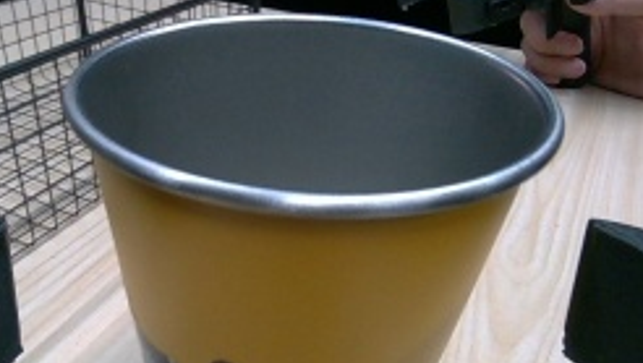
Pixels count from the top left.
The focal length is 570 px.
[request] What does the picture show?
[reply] A close-up of a yellow cup with a silvery rim on a light wooden surface, between two dark gripper fingers.
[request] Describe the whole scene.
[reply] A yellow cup with a grey interior and a shiny metal rim stands on a light wood-grain surface, with dark gripper fingers at both sides of the view. A black wire mesh basket or rack is on the left. At the upper right, a person's hand holds a black object.
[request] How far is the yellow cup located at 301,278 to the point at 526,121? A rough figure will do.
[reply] It comes to 5 centimeters.
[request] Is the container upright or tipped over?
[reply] Upright
